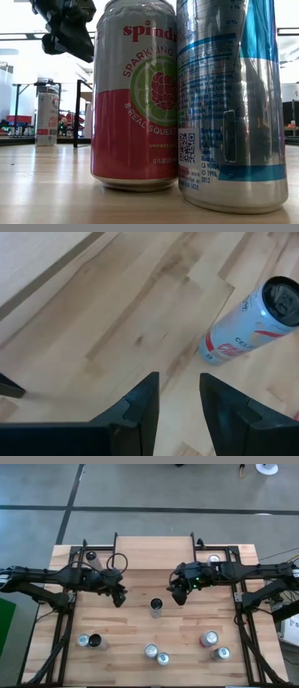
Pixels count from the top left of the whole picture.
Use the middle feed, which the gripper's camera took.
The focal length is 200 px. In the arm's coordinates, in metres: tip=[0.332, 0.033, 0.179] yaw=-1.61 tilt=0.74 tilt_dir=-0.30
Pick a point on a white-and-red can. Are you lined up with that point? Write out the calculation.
White-and-red can: at (253, 322)
Spot straight below the gripper: (137, 406)
Error right in the picture ≈ 0.096 m
Error up in the picture ≈ 0.074 m
Picture right, in the arm's axes = (cos(yaw), sin(yaw)) = (cos(-1.61), sin(-1.61)) = (-0.039, -0.999)
Picture up, in the arm's axes = (-sin(yaw), cos(yaw)) = (0.999, -0.039)
Move = error right × picture right + error up × picture up = 0.096 × (-0.039, -0.999) + 0.074 × (0.999, -0.039) = (0.070, -0.099) m
New position = tip + move = (0.332, 0.033) + (0.070, -0.099) = (0.402, -0.066) m
Distance to move = √(0.070² + (-0.099)²) = 0.121 m
Lined up (within 0.02 m)? 0.121 ≥ 0.02, so no
